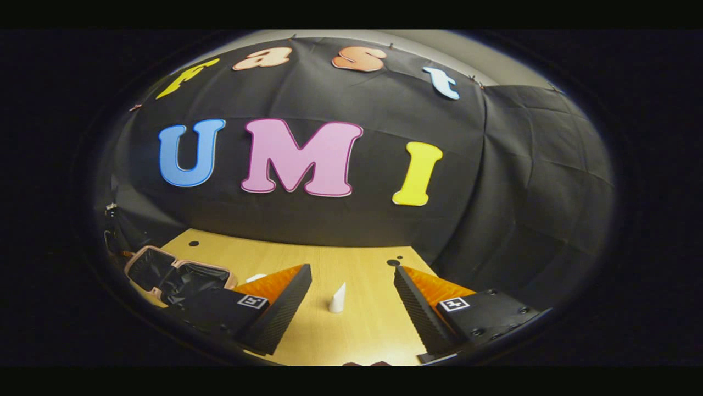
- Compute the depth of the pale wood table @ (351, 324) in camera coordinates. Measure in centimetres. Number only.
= 32.9
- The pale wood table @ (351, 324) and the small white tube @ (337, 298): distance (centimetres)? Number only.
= 10.4
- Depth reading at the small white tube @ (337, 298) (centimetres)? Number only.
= 34.4
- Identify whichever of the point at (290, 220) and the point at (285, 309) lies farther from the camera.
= point at (290, 220)
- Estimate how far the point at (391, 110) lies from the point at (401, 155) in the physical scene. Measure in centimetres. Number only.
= 19.3
